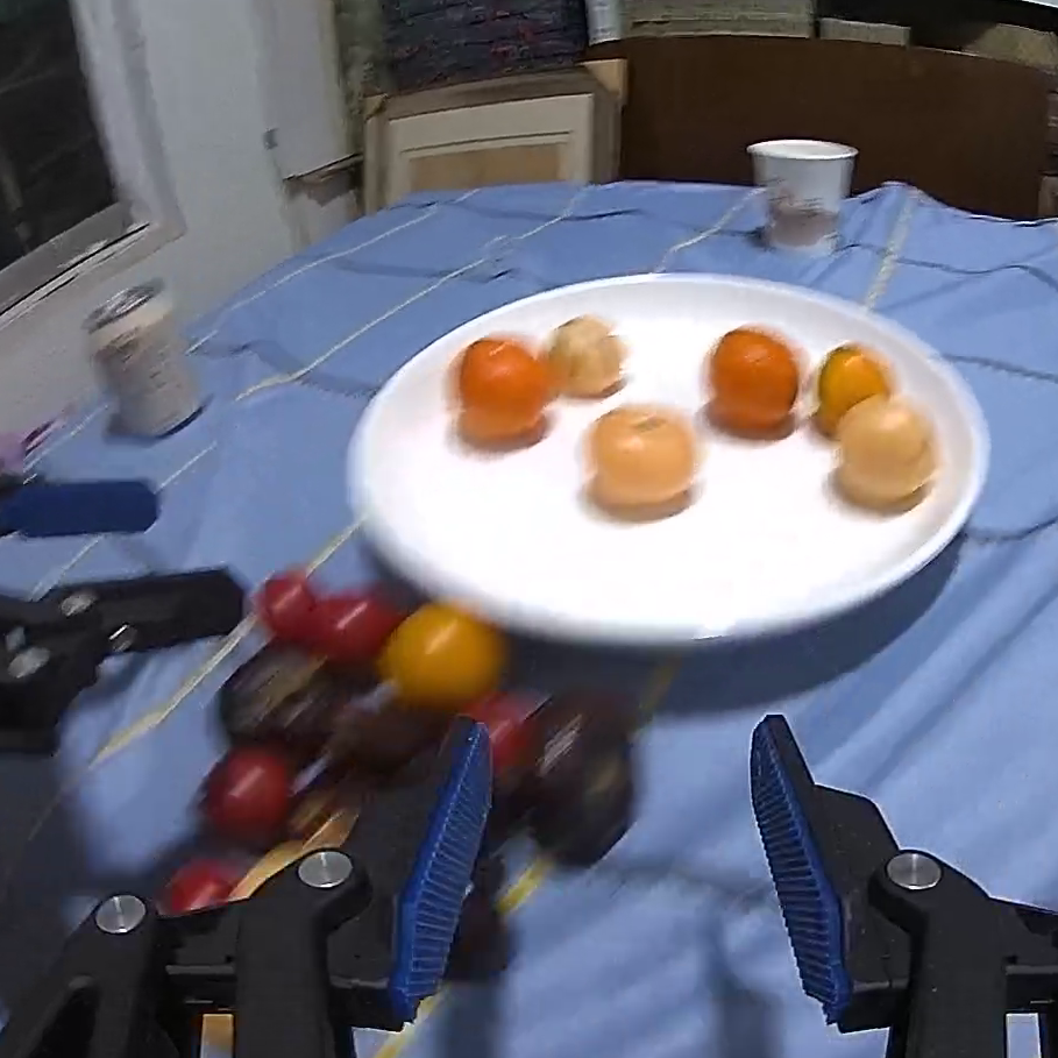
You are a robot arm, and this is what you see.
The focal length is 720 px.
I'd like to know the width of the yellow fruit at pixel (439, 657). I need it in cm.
3.6
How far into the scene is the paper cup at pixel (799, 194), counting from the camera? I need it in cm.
46.7
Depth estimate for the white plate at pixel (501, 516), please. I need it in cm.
28.3
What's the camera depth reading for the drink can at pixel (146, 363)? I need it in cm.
35.9
